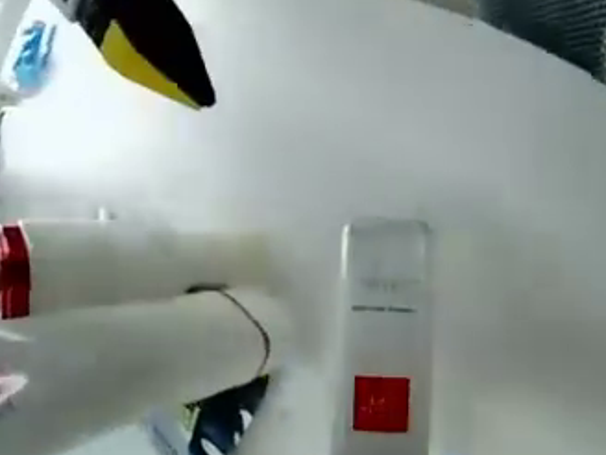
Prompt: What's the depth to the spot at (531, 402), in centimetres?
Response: 12.1

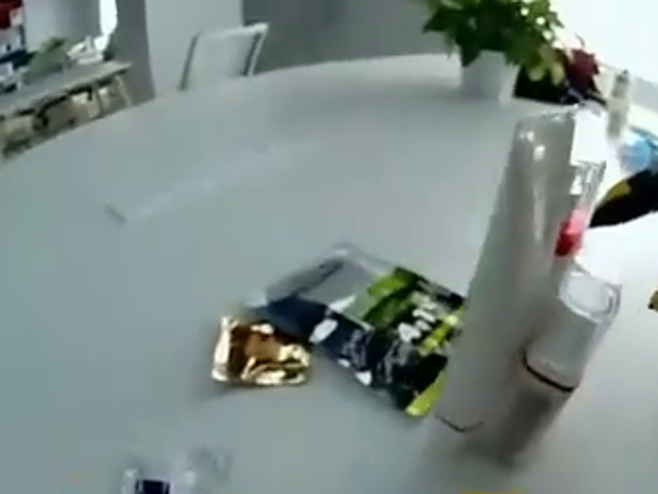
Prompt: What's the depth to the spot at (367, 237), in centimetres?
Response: 39.5

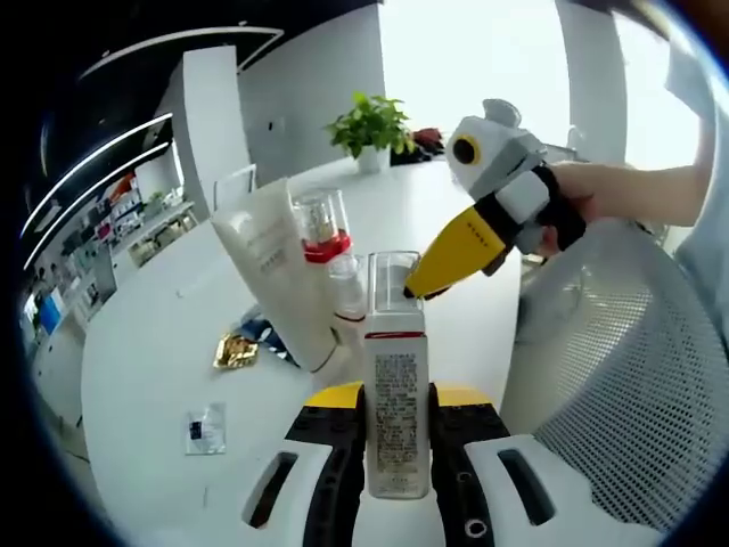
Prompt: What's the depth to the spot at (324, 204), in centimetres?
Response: 16.9

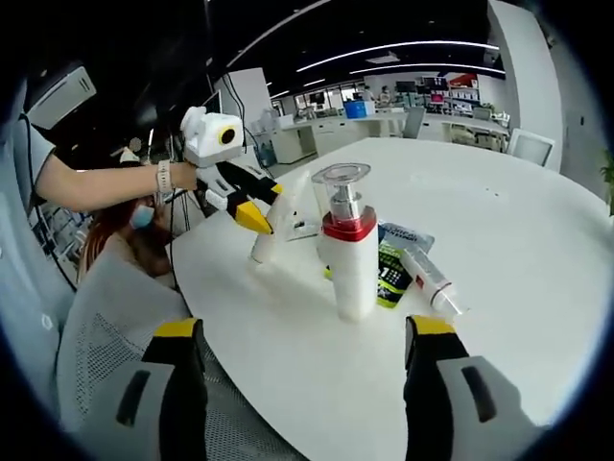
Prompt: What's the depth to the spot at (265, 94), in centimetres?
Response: 375.0

